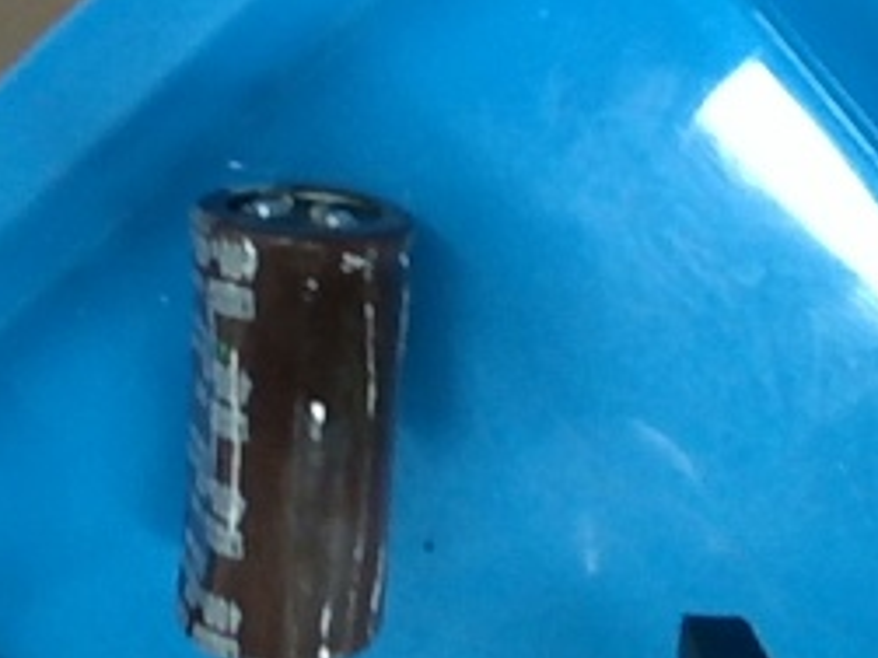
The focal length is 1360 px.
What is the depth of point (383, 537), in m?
0.18
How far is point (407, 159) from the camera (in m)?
0.20
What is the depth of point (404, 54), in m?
0.19
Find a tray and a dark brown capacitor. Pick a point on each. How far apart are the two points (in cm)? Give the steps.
Tray: pixel (837, 327), depth ≈ 19.8 cm
Dark brown capacitor: pixel (302, 264), depth ≈ 16.8 cm
Difference in the image plane ≈ 7.8 cm
Depth difference = 19.8 − 16.8 = 3.0 cm
Distance = √(difference in the image plane² + depth difference²) = √(7.8² + 3.0²) = 8.4 cm
